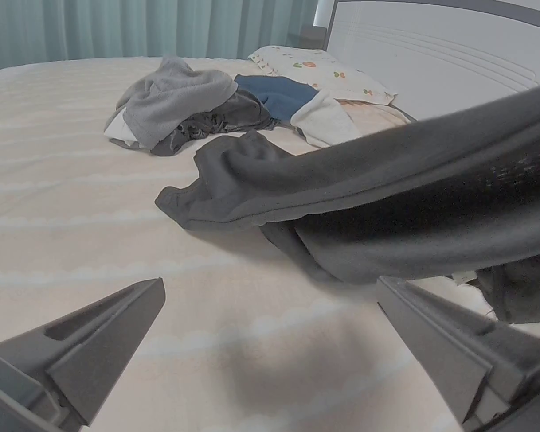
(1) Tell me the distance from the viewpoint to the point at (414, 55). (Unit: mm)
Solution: 568 mm
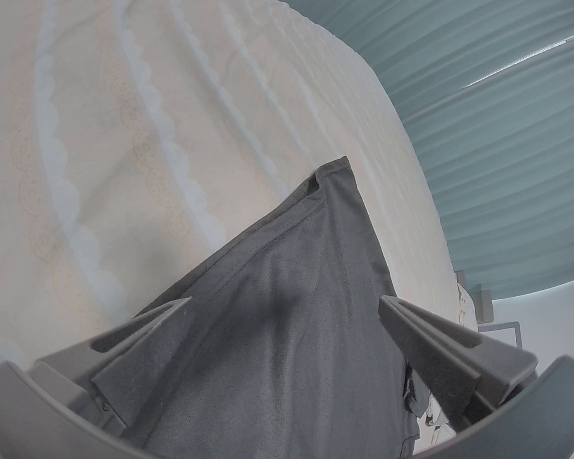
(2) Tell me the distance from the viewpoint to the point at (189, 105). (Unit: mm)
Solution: 131 mm
